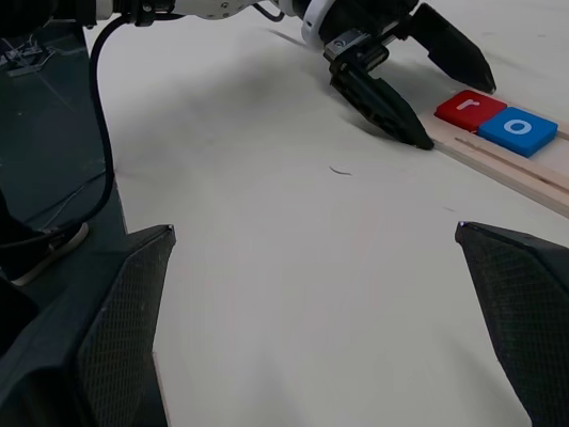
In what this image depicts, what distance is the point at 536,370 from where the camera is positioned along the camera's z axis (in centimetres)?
7.5

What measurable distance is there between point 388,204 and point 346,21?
12.5 centimetres

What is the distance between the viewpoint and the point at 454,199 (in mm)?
221

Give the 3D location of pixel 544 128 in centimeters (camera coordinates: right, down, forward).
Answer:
(14.3, -4.7, 23.3)

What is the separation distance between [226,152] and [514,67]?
20.9 centimetres

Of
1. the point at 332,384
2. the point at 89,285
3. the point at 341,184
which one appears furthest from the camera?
the point at 341,184

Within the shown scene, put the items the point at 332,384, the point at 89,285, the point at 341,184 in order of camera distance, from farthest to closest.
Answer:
the point at 341,184 → the point at 332,384 → the point at 89,285

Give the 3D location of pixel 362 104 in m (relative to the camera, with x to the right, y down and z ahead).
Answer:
(0.049, -0.069, 0.265)

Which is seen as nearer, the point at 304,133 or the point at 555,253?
the point at 555,253

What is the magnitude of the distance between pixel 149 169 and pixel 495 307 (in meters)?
0.25

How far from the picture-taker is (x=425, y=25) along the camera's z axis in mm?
287

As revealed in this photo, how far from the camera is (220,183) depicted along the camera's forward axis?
0.865ft

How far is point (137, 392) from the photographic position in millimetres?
75

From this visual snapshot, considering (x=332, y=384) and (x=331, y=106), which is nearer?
(x=332, y=384)

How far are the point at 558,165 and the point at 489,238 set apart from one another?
164 millimetres

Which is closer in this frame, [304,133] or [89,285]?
[89,285]

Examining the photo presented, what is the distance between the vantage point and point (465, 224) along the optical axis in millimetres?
104

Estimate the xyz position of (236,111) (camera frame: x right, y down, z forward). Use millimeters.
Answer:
(-38, -80, 326)

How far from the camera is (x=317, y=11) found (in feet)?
0.89

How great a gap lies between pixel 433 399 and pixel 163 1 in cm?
27.8

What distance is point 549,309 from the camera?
7.2 centimetres

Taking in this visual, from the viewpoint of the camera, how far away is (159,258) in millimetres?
94

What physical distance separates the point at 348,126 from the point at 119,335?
0.24 m
